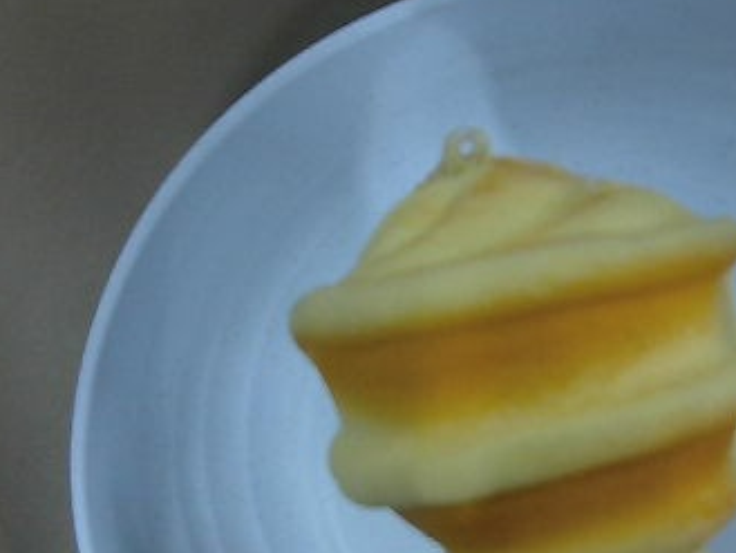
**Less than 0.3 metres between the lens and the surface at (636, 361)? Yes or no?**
Yes.

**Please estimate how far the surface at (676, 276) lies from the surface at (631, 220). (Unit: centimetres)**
Approx. 1.0 centimetres.

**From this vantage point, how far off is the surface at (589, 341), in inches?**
Approx. 4.6 inches.

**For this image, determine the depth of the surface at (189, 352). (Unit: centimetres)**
Approx. 20.9 centimetres.

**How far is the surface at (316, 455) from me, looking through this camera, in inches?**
Approx. 8.8 inches.

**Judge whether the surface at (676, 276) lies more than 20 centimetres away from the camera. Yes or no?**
No.

